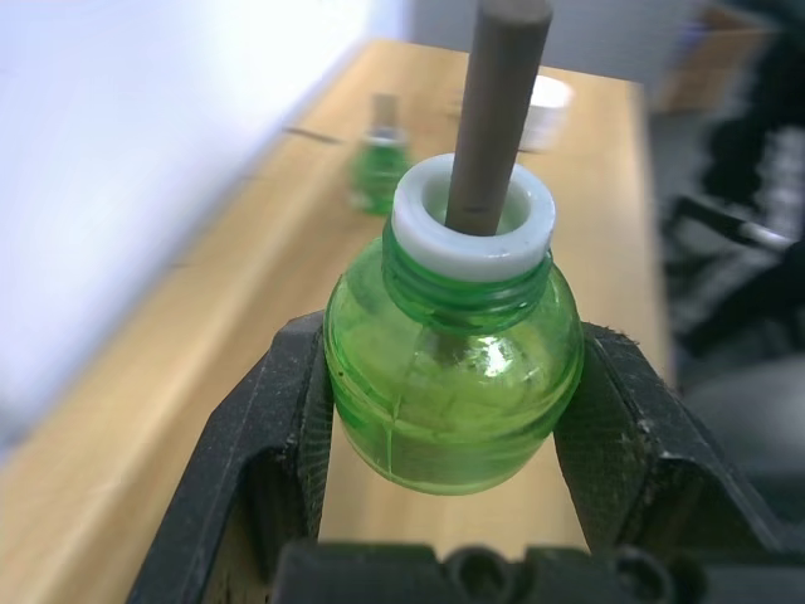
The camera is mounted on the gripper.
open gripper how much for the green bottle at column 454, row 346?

1.5 inches

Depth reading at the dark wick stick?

2.0 inches

